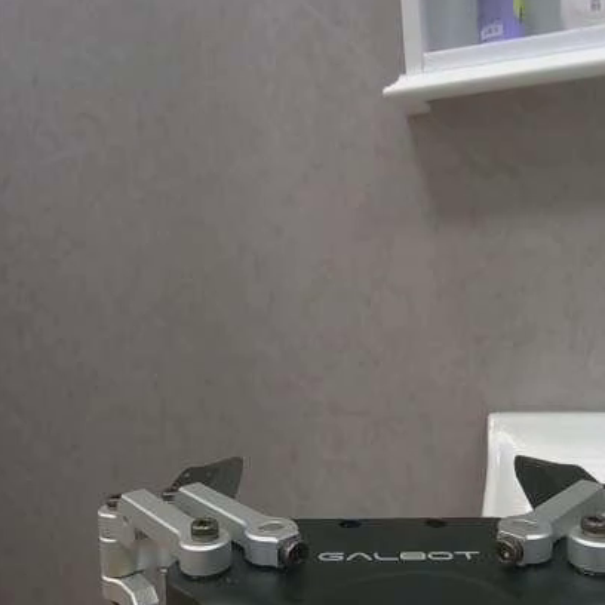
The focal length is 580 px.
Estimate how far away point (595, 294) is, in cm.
66.2
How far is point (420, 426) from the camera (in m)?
0.76
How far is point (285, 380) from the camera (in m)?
0.79
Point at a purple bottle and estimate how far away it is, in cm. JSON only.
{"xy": [506, 28], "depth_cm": 55.5}
